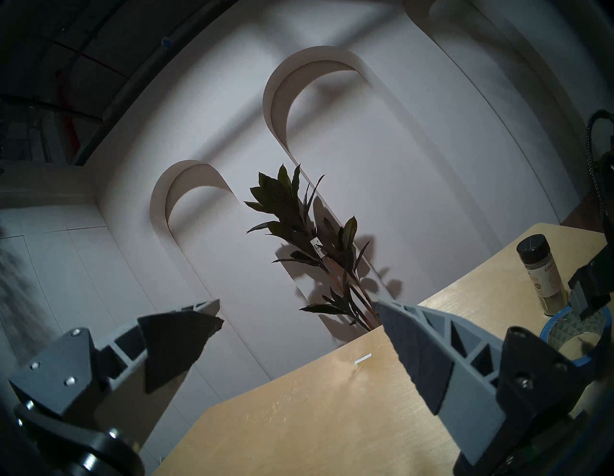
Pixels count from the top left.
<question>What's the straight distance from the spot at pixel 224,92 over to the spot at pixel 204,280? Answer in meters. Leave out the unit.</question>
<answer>1.56</answer>
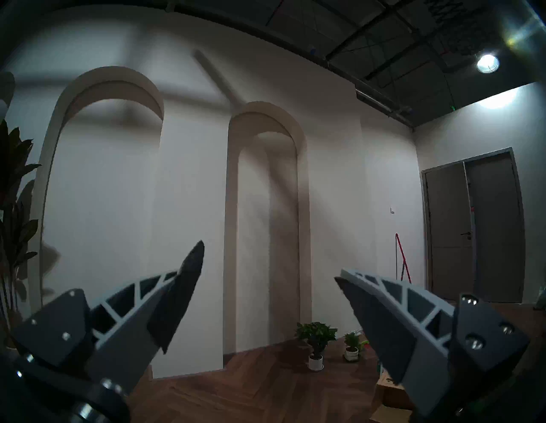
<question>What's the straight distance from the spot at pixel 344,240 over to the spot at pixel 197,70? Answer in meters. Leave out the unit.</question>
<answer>2.07</answer>
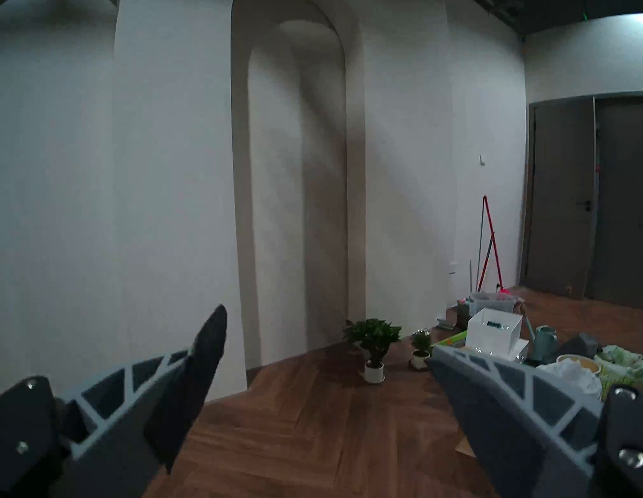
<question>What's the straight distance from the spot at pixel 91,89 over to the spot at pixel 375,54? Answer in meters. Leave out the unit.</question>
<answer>1.54</answer>
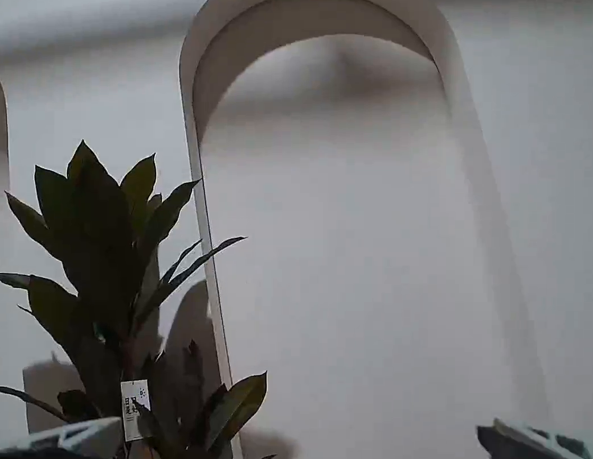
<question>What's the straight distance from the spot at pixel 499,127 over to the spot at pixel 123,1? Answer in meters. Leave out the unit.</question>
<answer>1.14</answer>
